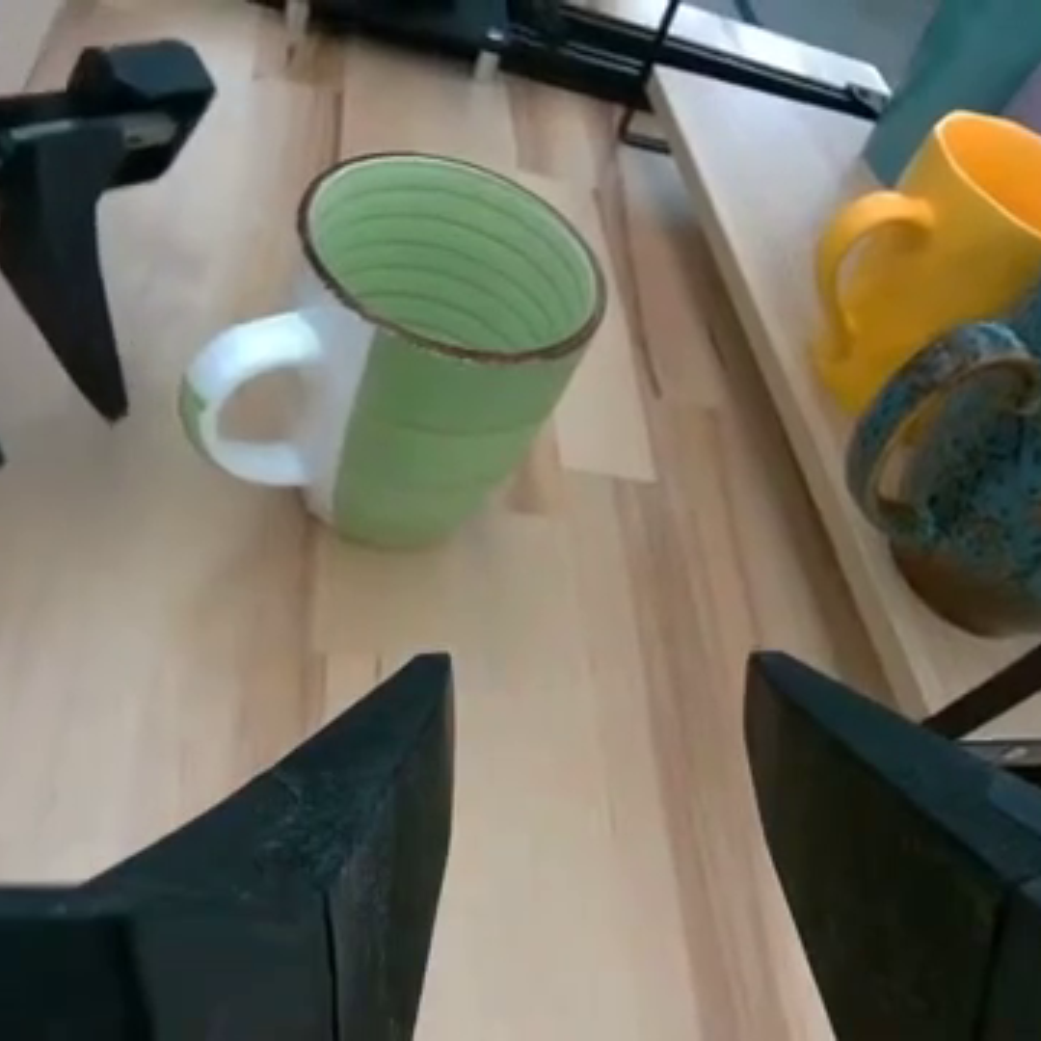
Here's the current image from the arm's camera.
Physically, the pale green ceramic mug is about 0.114 metres in length.
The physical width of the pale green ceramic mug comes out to 0.079 metres.
